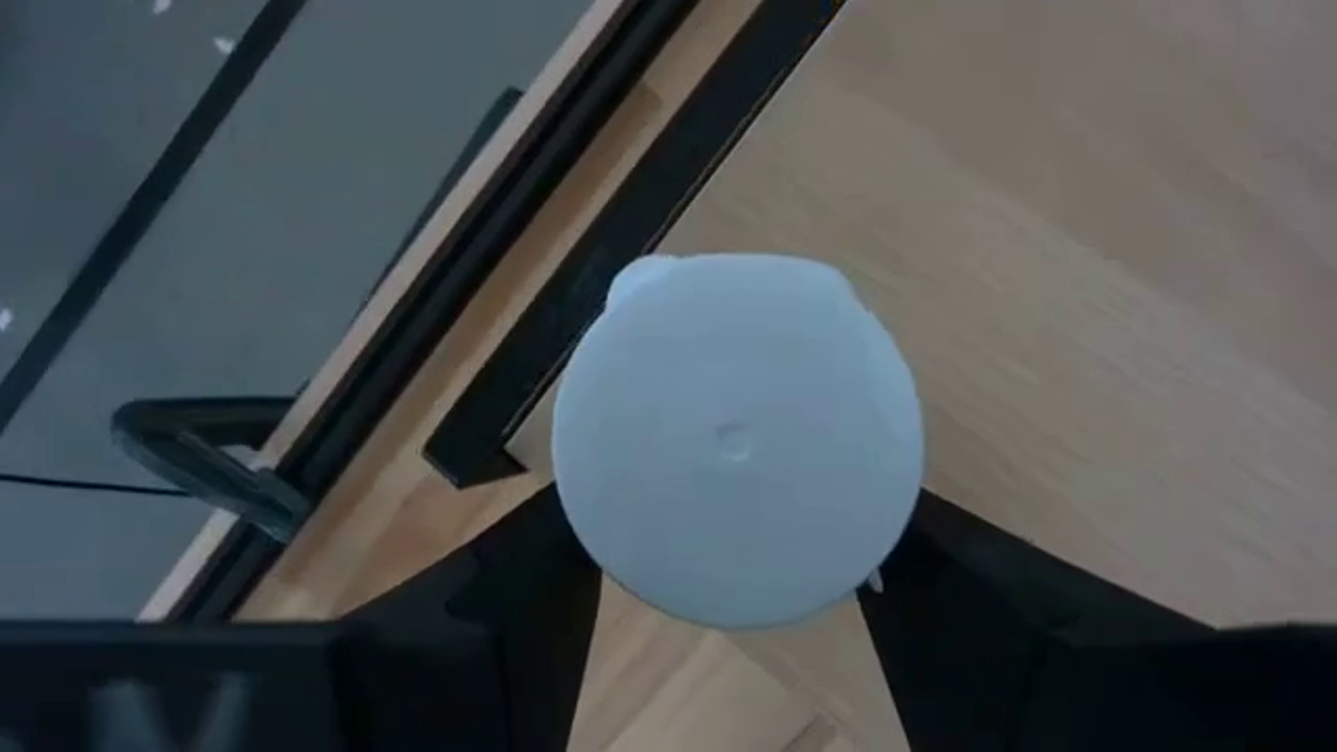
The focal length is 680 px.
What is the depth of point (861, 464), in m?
0.068
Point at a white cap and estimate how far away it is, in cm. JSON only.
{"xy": [740, 427], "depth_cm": 6.9}
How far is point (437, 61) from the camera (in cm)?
121.1
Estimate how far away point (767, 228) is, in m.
0.152
